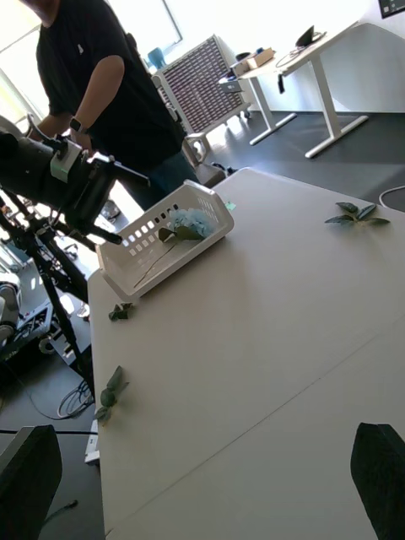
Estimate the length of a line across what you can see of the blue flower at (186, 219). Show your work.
Physical span: about 13.0 cm
Opposite edges: (170, 217), (213, 225)
Span in the image = sqrt((213 - 170)^2 + (225 - 217)^2) = 44 px
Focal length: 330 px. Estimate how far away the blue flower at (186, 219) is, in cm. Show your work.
Depth = focal length * physical span / span in the image = 330 * 13.0 / 44 = 97.5 cm
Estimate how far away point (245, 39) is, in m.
3.537
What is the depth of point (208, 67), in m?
4.236
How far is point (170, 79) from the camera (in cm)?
419.7
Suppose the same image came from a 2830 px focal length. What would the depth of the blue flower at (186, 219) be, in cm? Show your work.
Depth = focal length * physical span / span in the image = 2830 * 13.0 / 44 = 836.1 cm
